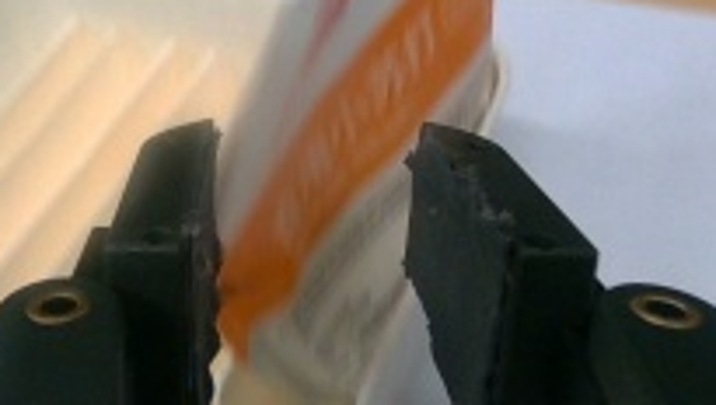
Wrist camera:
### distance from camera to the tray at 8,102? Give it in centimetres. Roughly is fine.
29cm

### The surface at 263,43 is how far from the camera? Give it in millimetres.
287mm

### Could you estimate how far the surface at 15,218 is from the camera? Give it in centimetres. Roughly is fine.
27cm

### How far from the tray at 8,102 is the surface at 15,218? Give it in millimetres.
56mm

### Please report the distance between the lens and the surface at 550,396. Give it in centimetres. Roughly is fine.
8cm

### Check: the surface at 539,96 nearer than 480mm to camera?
Yes

